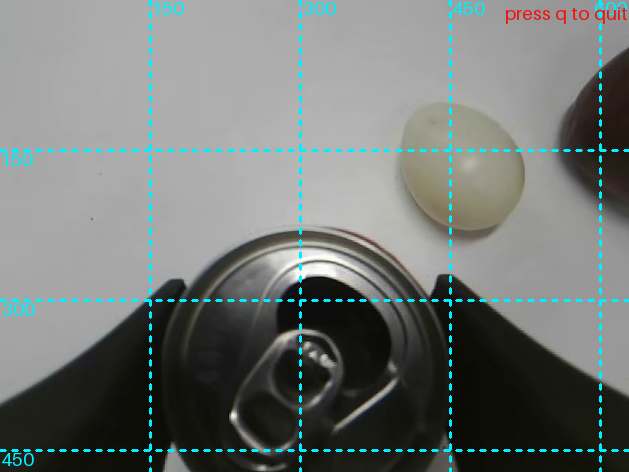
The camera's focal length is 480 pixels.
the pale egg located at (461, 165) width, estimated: 4.6 cm
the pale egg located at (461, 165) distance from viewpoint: 17.2 cm
